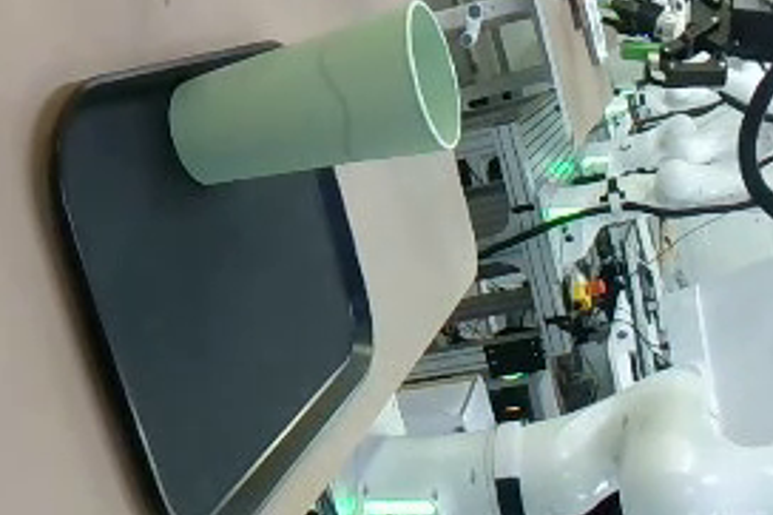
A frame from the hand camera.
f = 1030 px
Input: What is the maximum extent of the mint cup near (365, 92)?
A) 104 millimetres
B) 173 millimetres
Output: B) 173 millimetres
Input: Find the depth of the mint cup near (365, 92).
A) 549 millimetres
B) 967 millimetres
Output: A) 549 millimetres
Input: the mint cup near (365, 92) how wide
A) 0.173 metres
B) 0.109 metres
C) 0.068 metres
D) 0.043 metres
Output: C) 0.068 metres
